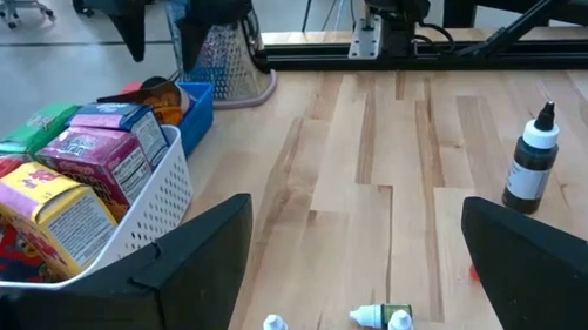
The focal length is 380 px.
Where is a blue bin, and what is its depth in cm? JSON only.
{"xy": [196, 123], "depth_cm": 50.8}
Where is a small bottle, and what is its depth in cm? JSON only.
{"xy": [535, 153], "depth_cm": 33.9}
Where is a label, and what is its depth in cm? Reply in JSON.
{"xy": [527, 181], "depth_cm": 35.8}
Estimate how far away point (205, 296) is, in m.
0.077
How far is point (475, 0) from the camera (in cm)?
84.2
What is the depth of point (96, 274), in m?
0.064
